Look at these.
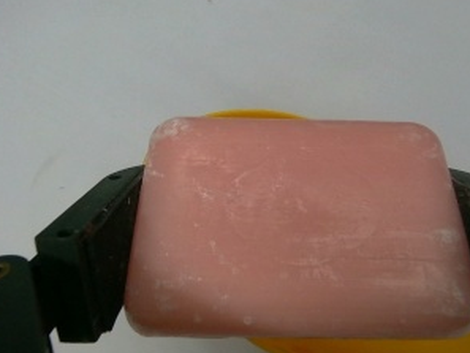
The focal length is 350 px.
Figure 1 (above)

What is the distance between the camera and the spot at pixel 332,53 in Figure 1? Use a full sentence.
The camera sees the spot at pixel 332,53 in Figure 1 at a depth of 8 inches.
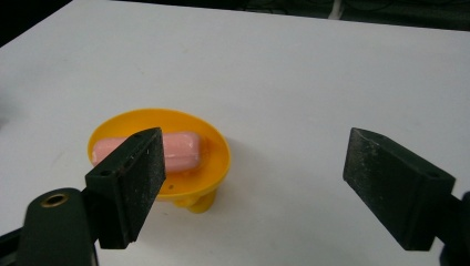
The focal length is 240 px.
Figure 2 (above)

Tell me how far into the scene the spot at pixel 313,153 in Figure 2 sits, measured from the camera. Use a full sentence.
The spot at pixel 313,153 in Figure 2 has a depth from the camera of 9 inches.
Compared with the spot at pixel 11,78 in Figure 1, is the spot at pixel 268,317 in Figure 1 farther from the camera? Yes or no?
No
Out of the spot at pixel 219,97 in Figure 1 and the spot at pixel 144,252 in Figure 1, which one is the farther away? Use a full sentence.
Between the spot at pixel 144,252 in Figure 1 and the spot at pixel 219,97 in Figure 1, the one that lies farther from the camera is the spot at pixel 219,97 in Figure 1.
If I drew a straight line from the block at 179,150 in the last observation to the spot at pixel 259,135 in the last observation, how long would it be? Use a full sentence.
distance from the block at 179,150 in the last observation to the spot at pixel 259,135 in the last observation is roughly 4 inches
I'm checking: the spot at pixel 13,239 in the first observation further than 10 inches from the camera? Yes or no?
No
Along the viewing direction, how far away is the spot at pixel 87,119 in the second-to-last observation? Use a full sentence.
The estimated depth of the spot at pixel 87,119 in the second-to-last observation from the camera is 8 inches.
